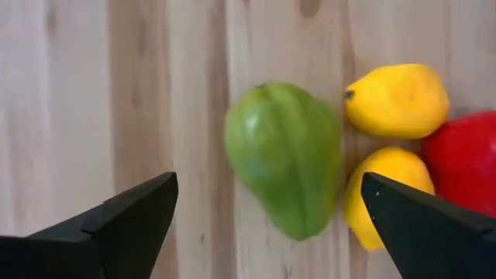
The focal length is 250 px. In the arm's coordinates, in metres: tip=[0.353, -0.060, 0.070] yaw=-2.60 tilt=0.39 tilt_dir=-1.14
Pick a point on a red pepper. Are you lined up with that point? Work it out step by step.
Red pepper: pixel (465, 162)
Where the gripper would land: (264, 177)
Error right in the picture ≈ 0.118 m
Error up in the picture ≈ 0.007 m
Picture right, in the arm's axes = (cos(yaw), sin(yaw)) = (cos(-2.60), sin(-2.60)) = (-0.857, -0.516)
Picture up, in the arm's axes = (-sin(yaw), cos(yaw)) = (0.516, -0.857)
Move = error right × picture right + error up × picture up = 0.118 × (-0.857, -0.516) + 0.007 × (0.516, -0.857) = (-0.098, -0.067) m
New position = tip + move = (0.353, -0.060) + (-0.098, -0.067) = (0.255, -0.127) m
Length of the move = √((-0.098)² + (-0.067)²) = 0.119 m
Lined up (within 0.02 m)? 0.119 ≥ 0.02, so no
